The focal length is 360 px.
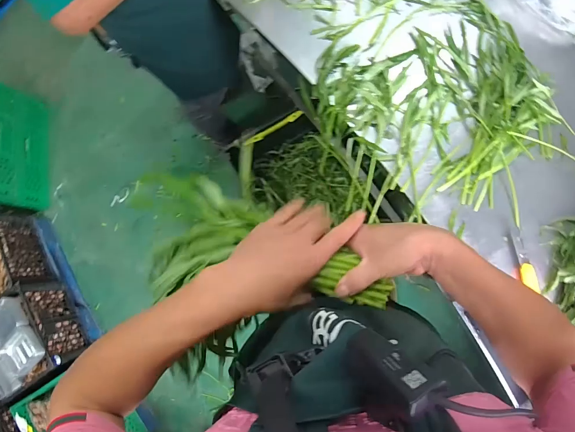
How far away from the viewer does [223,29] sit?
0.834m

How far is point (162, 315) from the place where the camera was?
320 millimetres

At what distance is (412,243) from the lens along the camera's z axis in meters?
0.374

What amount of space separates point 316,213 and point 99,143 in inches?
60.20

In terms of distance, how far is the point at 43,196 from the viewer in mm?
1586

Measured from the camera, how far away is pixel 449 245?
1.201 feet

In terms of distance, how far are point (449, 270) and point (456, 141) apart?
0.951 ft

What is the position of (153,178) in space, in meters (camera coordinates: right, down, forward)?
(-0.598, -0.177, 1.516)

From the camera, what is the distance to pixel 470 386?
302mm

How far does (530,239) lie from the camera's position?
50.8cm

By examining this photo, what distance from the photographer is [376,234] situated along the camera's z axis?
1.277 ft

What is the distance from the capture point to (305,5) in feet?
1.986

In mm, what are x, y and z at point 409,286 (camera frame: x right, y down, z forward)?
(465, 259, 1289)

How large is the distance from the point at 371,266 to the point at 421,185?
238 mm

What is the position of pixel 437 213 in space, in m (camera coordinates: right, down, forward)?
(0.243, -0.009, 0.544)
